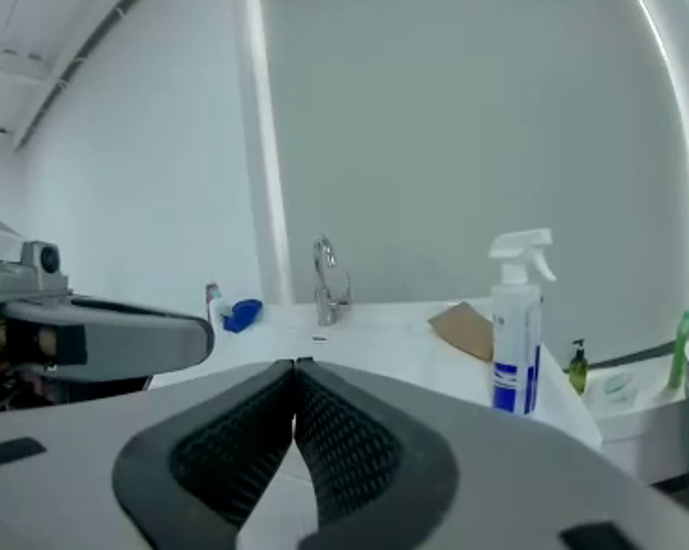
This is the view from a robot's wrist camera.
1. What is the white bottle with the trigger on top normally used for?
It is normally used for spraying liquid, such as a cleaner, onto a surface.
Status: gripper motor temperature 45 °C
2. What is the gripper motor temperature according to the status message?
45 °C
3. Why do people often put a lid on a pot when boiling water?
A lid keeps the heat in, so the water boils faster.
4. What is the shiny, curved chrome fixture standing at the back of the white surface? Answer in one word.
Faucet
5. Estimate the camera's range to the spray bottle at (517,322). Report lengths in centimetres.
Roughly 31.8 centimetres
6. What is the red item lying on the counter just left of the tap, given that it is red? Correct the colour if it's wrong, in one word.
Blue
7. How much farther from the camera is the surface at (197,208) than the surface at (379,343) in centimetres?
Roughly 26.6 centimetres
